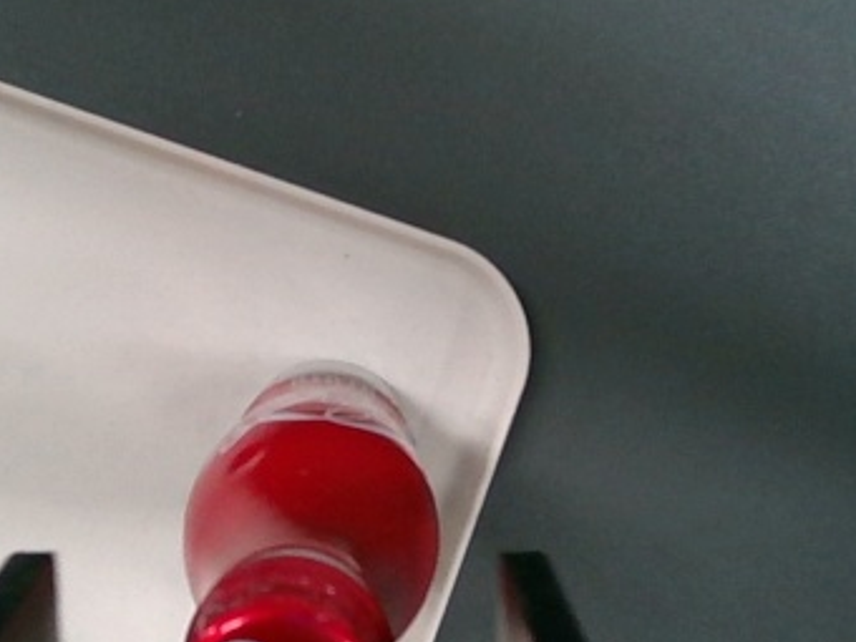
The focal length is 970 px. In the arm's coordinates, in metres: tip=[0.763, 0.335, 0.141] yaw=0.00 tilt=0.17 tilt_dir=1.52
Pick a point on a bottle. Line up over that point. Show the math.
Bottle: pixel (310, 512)
Spot straight below the gripper: (265, 588)
Error right in the picture: about 0.007 m
Error up in the picture: about 0.006 m
Picture right, in the arm's axes = (cos(yaw), sin(yaw)) = (cos(0.00), sin(0.00)) = (1.000, 0.000)
Picture up, in the arm's axes = (-sin(yaw), cos(yaw)) = (0.000, 1.000)
Move = error right * picture right + error up * picture up = 0.007 * (1.000, 0.000) + 0.006 * (0.000, 1.000) = (0.007, 0.006) m
Target = tip + move = (0.763, 0.335) + (0.007, 0.006) = (0.770, 0.341) m
Length of the move = sqrt(0.007^2 + 0.006^2) = 0.009 m
Lined up before moving (within 0.02 m)? 0.009 < 0.02, so yes
